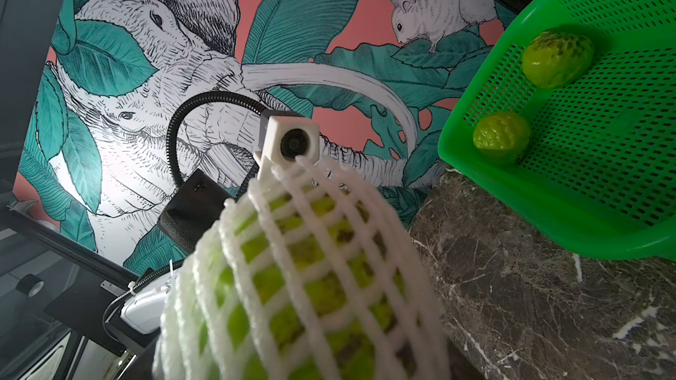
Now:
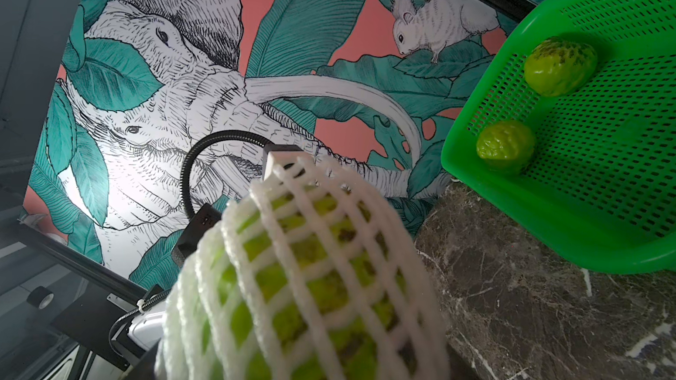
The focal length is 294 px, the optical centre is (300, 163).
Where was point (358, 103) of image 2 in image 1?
[356, 92]
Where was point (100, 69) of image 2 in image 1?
[92, 53]
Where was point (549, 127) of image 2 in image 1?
[544, 119]
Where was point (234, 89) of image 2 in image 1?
[231, 75]
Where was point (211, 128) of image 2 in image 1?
[206, 115]
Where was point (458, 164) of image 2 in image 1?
[454, 153]
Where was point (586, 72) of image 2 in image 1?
[583, 64]
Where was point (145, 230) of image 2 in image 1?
[140, 217]
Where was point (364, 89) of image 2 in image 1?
[362, 77]
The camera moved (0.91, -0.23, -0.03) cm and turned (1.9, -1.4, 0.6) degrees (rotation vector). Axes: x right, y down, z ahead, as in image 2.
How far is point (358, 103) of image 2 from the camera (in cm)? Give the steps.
Same point in image 1: (356, 92)
Lens distortion: small
Without the rotation = (356, 92) rotated by (-1.9, 1.4, -0.6) degrees = (362, 101)
Shift in x = 362 - 358 = 4 px, too small to triangulate
Estimated depth ≈ 67.9 cm
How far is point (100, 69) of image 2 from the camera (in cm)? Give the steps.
Same point in image 1: (92, 53)
Lens distortion: small
Without the rotation = (92, 53) rotated by (-1.9, 1.4, -0.6) degrees = (104, 68)
Shift in x = 104 - 100 = 4 px, too small to triangulate
Estimated depth ≈ 68.4 cm
